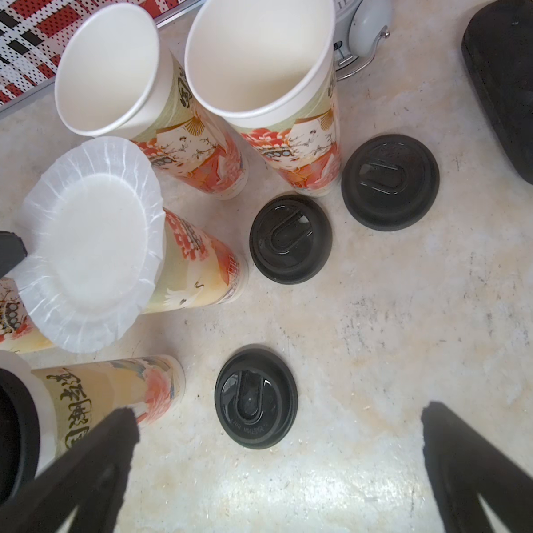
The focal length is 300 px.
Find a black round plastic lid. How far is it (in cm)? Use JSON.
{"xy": [292, 230], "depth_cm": 30.8}
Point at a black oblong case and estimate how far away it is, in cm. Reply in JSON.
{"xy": [528, 85], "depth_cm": 24.1}
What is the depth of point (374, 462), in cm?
27.1
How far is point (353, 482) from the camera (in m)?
0.27
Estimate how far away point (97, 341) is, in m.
0.17
